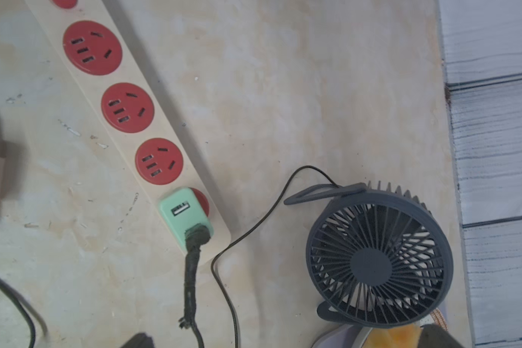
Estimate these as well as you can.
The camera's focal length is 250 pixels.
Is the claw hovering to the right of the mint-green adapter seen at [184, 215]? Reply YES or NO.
YES
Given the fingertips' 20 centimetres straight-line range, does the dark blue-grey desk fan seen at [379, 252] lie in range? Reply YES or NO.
YES
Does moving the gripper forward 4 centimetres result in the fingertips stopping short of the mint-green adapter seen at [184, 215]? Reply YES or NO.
YES
